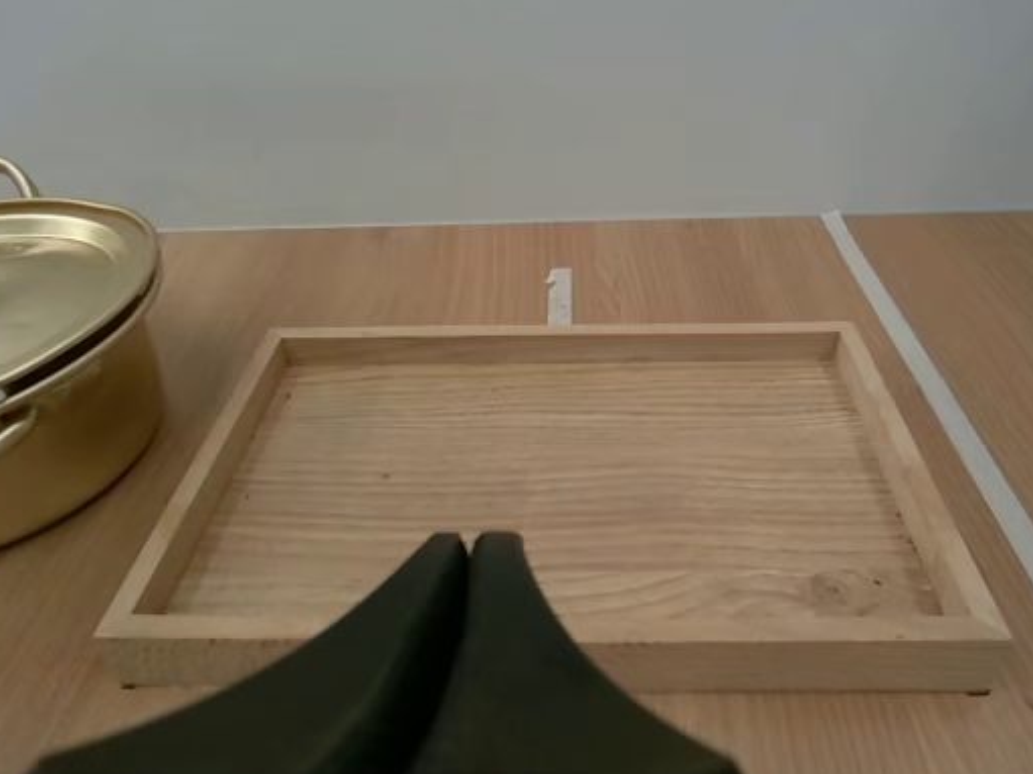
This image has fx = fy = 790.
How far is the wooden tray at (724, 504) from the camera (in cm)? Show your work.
Physical size ~ 25.9 cm
Edges: (168, 507), (943, 507)
Size in pixels = 943 - 168 = 775 px
Depth = focal length * physical size / size in pixels = 790 * 25.9 / 775 = 26.4 cm
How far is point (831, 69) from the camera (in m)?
0.427
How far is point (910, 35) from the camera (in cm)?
41.5
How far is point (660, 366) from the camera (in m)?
0.344
